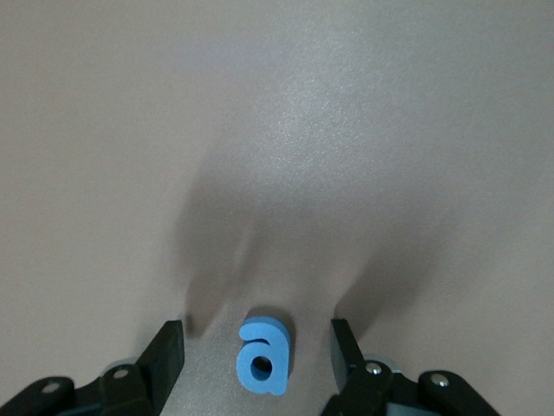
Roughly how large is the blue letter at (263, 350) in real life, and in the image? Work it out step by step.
True size: about 3.5 cm
Edges: (260, 393), (267, 316)
Apparent size = sqrt((267 - 260)^2 + (393 - 316)^2) = 77 px
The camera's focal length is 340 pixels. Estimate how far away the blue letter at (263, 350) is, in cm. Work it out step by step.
Distance = focal length * true size / apparent size = 340 * 3.5 / 77 = 15.5 cm
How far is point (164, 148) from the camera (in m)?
0.154
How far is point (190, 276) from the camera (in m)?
0.156
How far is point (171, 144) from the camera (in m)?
0.153
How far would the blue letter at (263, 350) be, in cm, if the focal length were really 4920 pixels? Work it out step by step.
Distance = focal length * true size / apparent size = 4920 * 3.5 / 77 = 223.6 cm
